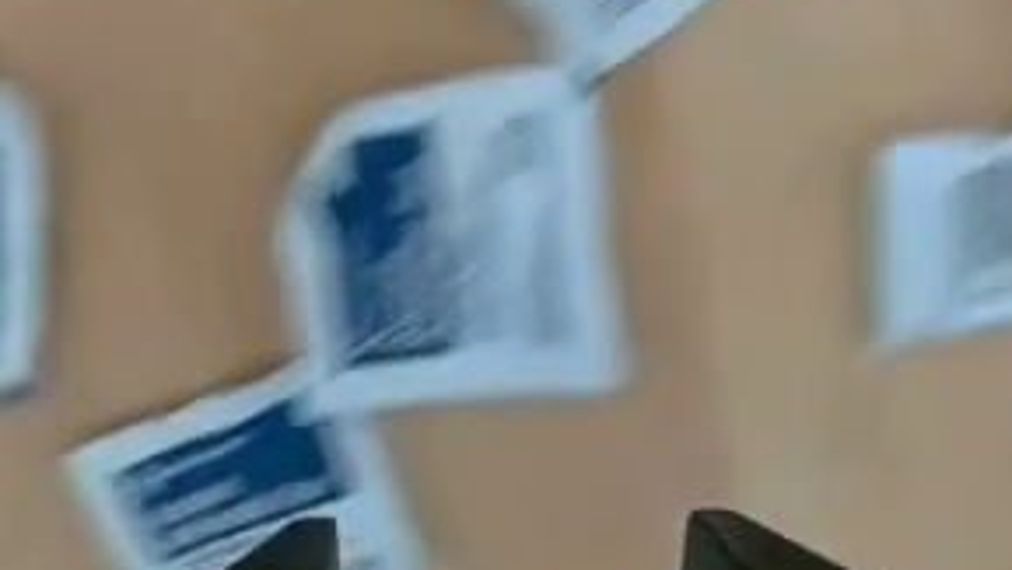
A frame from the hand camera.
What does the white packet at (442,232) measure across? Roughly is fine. 49 mm
